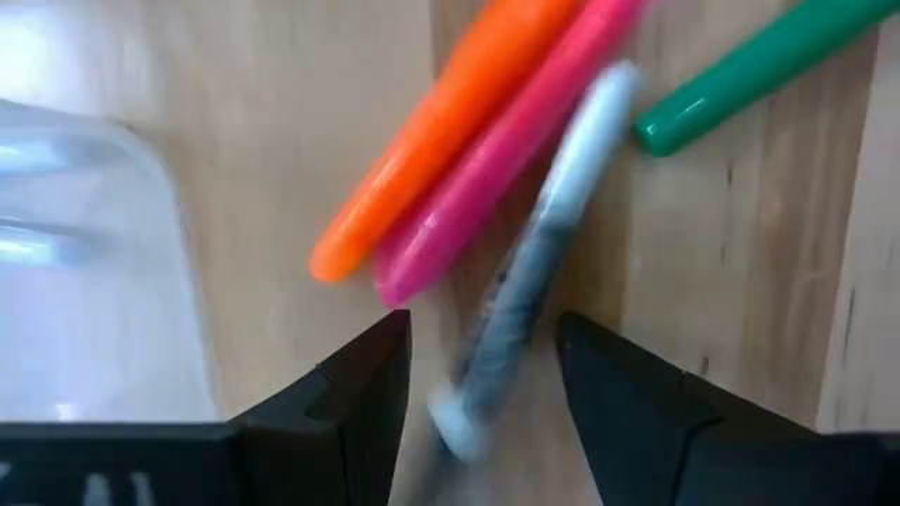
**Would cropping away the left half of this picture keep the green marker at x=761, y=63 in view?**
Yes.

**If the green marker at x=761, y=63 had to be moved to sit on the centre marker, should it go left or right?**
Left.

